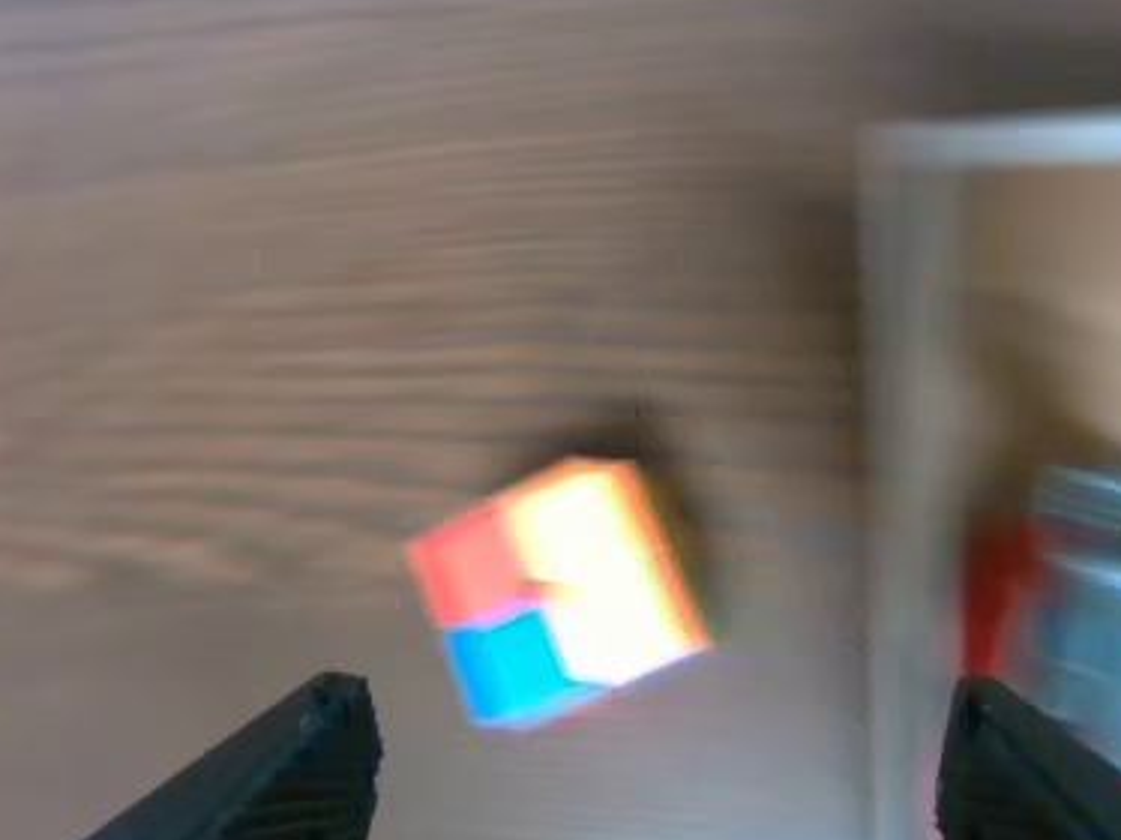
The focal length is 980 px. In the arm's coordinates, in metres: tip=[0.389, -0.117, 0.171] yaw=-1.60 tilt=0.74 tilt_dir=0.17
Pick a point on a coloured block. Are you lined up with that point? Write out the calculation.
Coloured block: at (520, 691)
Where the gripper would land if lowered straight down: (752, 675)
Error right in the image: about -0.050 m
Error up in the image: about -0.002 m
Image right, in the arm's axes = (cos(yaw), sin(yaw)) = (cos(-1.60), sin(-1.60)) = (-0.029, -1.000)
Image up, in the arm's axes = (-sin(yaw), cos(yaw)) = (1.000, -0.029)
Move = error right * image right + error up * image up = -0.050 * (-0.029, -1.000) + (-0.002) * (1.000, -0.029) = (-0.001, 0.050) m
New position = tip + move = (0.389, -0.117) + (-0.001, 0.050) = (0.388, -0.067) m
Length of the move = sqrt((-0.001)^2 + 0.050^2) = 0.050 m
Lined up (within 0.02 m)? 0.050 >= 0.02, so no
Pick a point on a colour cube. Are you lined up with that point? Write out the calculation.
Colour cube: at (559, 601)
Where the gripper would land if lowered straight down: (752, 675)
Error right in the image: about -0.042 m
Error up in the image: about 0.018 m
Image right, in the arm's axes = (cos(yaw), sin(yaw)) = (cos(-1.60), sin(-1.60)) = (-0.029, -1.000)
Image up, in the arm's axes = (-sin(yaw), cos(yaw)) = (1.000, -0.029)
Move = error right * image right + error up * image up = -0.042 * (-0.029, -1.000) + 0.018 * (1.000, -0.029) = (0.019, 0.041) m
New position = tip + move = (0.389, -0.117) + (0.019, 0.041) = (0.408, -0.076) m
Length of the move = sqrt(0.019^2 + 0.041^2) = 0.045 m
Lined up (within 0.02 m)? 0.045 >= 0.02, so no
